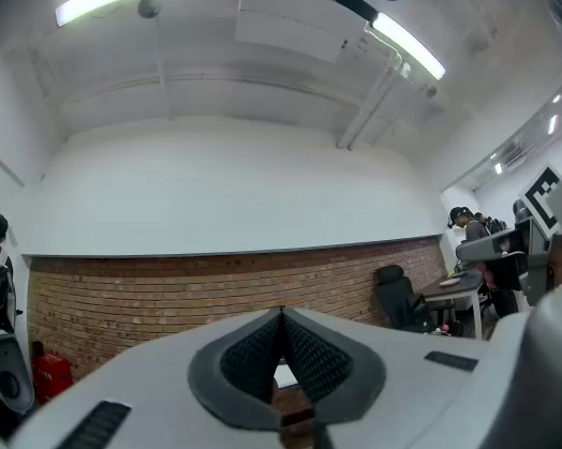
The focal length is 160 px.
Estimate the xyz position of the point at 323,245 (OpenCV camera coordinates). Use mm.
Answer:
(349, 177, 1314)

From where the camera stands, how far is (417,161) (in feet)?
8.399

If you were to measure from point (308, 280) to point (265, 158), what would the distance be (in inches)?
48.28

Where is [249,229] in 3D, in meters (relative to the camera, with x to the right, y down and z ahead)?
(-0.238, 0.040, 1.209)

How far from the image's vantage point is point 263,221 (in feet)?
4.153

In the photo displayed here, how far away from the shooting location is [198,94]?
55.93 inches

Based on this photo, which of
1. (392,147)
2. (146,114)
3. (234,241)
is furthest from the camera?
(392,147)

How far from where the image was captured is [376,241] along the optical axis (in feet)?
4.923

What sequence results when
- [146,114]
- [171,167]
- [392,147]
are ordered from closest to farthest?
[171,167] → [146,114] → [392,147]

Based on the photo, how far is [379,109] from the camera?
1.505m

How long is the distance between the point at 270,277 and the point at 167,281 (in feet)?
2.582

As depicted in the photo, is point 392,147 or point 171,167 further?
point 392,147

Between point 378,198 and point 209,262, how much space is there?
190.8cm

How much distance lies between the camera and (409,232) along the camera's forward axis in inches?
67.65

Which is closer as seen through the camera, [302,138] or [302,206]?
[302,206]

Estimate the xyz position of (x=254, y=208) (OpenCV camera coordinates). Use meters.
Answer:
(-0.211, -0.130, 1.295)

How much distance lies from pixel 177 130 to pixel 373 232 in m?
2.357

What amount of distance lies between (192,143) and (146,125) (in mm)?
746

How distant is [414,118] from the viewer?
1.876 meters

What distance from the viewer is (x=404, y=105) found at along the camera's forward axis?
1683mm

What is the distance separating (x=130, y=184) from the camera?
3.582 ft

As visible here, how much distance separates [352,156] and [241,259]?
189.5 cm

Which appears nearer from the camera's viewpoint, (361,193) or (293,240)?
(293,240)
